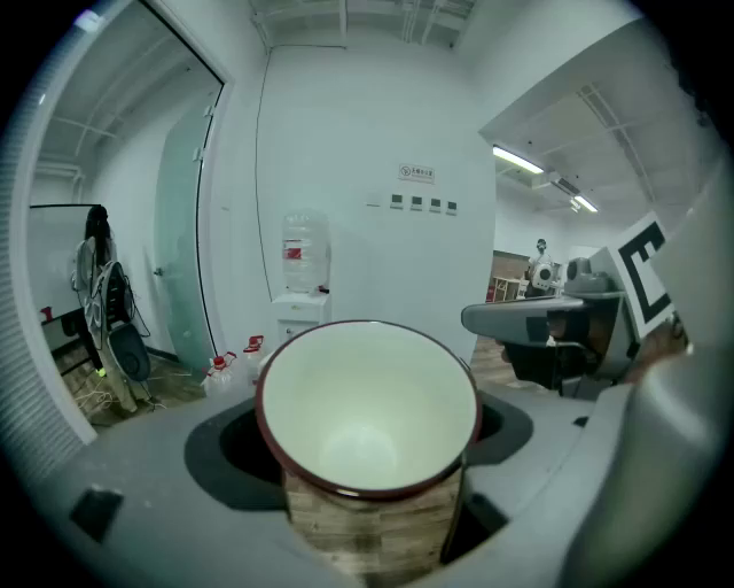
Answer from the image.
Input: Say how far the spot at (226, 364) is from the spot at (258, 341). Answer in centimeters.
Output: around 30.7 cm
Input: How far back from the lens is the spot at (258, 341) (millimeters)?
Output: around 1137 mm
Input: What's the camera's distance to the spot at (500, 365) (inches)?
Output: around 65.1 in
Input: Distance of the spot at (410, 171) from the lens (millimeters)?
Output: around 1023 mm
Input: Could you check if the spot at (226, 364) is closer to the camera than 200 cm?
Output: yep
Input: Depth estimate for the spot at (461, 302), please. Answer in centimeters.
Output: around 128.5 cm
